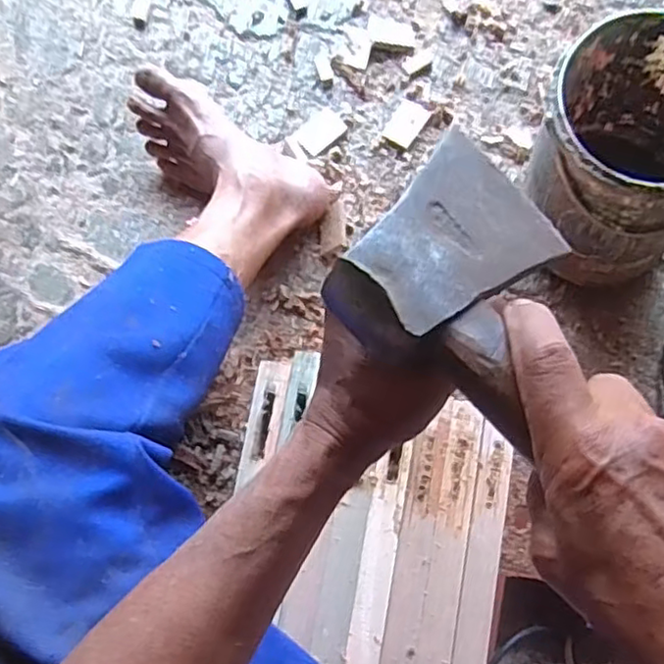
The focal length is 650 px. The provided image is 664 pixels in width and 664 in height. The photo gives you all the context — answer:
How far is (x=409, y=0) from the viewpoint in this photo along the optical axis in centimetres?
90.3

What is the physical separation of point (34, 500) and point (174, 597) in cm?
14.9

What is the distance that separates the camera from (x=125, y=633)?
30.1cm

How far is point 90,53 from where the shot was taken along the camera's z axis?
0.88m

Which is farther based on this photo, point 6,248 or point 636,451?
point 6,248

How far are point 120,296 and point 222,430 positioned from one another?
0.506 ft

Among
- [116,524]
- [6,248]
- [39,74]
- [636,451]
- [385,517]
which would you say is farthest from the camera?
[39,74]

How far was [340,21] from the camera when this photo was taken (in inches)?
34.97

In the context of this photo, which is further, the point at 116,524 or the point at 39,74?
the point at 39,74

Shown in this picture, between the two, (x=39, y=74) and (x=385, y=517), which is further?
(x=39, y=74)

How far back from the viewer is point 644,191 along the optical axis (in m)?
0.58

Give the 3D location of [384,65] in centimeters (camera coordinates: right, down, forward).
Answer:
(6.9, -30.4, 86.5)

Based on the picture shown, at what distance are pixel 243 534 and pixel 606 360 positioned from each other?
20.80 inches

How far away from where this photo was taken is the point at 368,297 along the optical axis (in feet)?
0.86

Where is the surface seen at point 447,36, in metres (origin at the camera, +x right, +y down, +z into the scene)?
(0.146, -0.343, 0.877)

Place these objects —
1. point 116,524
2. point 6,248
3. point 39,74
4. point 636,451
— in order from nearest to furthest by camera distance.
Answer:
point 636,451 < point 116,524 < point 6,248 < point 39,74

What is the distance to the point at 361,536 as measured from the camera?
1.709 feet

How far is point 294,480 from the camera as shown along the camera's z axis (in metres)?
0.33

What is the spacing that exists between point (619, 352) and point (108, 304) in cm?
52.1

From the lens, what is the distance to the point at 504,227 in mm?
309

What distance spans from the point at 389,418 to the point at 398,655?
0.879ft

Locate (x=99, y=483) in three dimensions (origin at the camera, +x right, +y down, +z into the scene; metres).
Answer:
(-0.149, 0.101, 0.426)

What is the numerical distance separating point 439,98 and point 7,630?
2.374 feet
